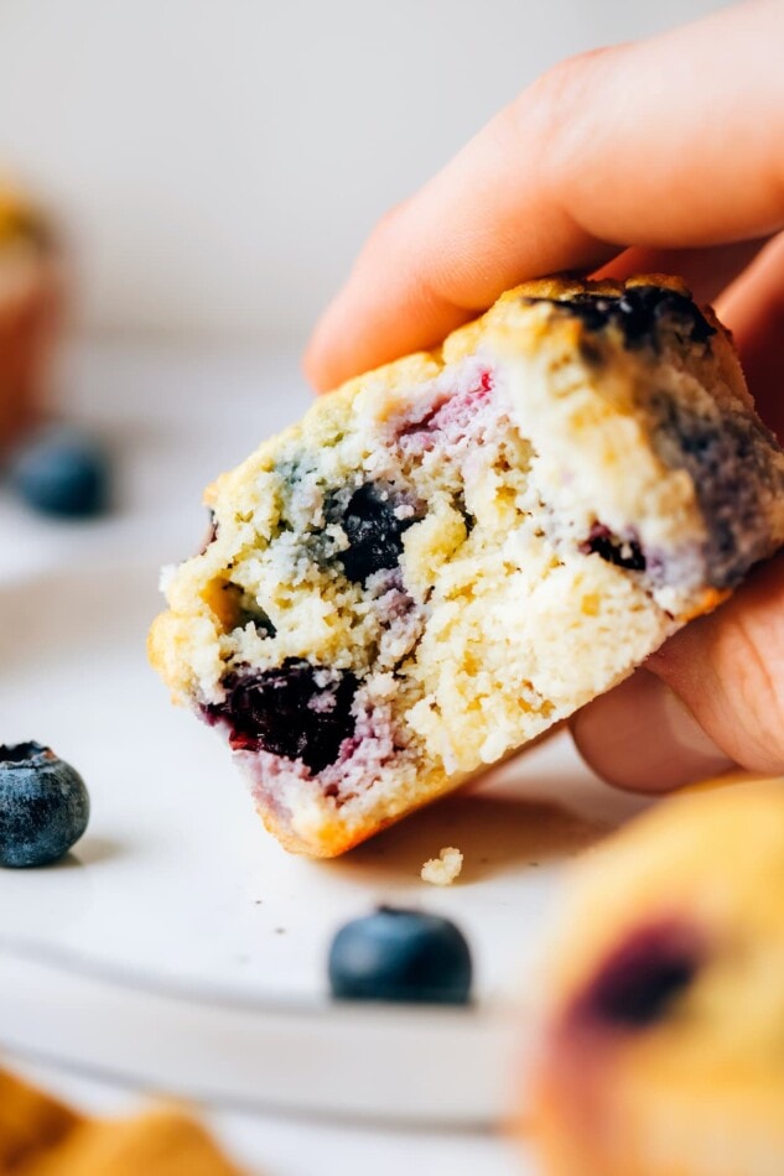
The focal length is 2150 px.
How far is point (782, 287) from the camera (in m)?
0.279
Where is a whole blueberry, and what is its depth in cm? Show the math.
Location: (400, 959)
Endpoints: (330, 955), (470, 963)
Apparent span = √((470 - 330)² + (963 - 955)²) = 140 px
Real span ≈ 1.3 cm
Distance = focal length × real span / apparent span = 2150 × 1.3 / 140 = 20.0 cm
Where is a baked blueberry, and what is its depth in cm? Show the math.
Location: (637, 313)
Endpoints: (530, 301), (714, 328)
Apparent span = √((714 - 530)² + (328 - 301)²) = 186 px
Real span ≈ 1.9 cm
Distance = focal length × real span / apparent span = 2150 × 1.9 / 186 = 22.0 cm
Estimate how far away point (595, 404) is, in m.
0.206
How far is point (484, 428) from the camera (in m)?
0.224
